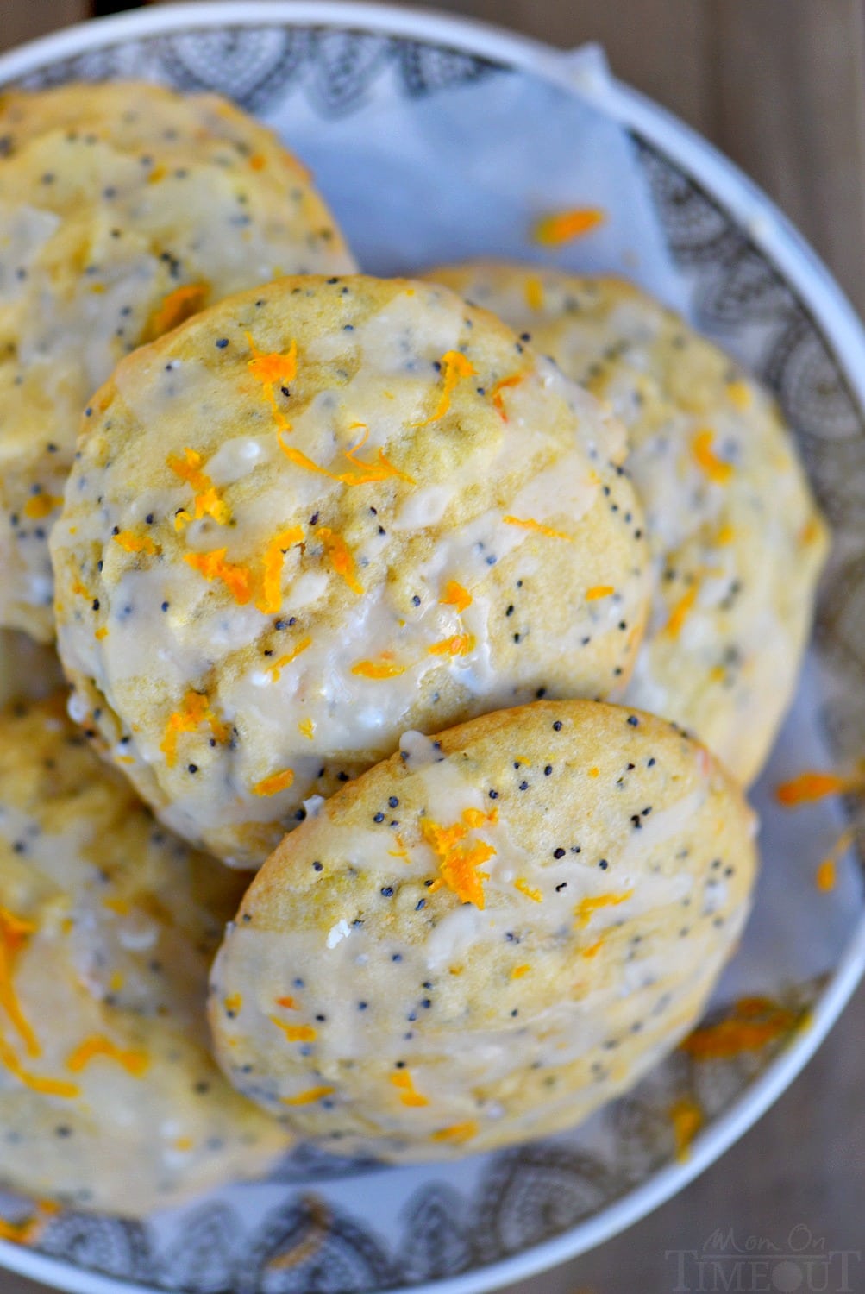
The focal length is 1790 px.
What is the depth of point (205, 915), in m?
0.230
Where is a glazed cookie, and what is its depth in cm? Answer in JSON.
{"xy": [333, 546], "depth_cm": 19.1}
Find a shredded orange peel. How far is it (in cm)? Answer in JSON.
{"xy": [357, 463], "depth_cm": 19.0}
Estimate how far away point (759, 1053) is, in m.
0.250
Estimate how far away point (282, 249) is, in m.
0.214
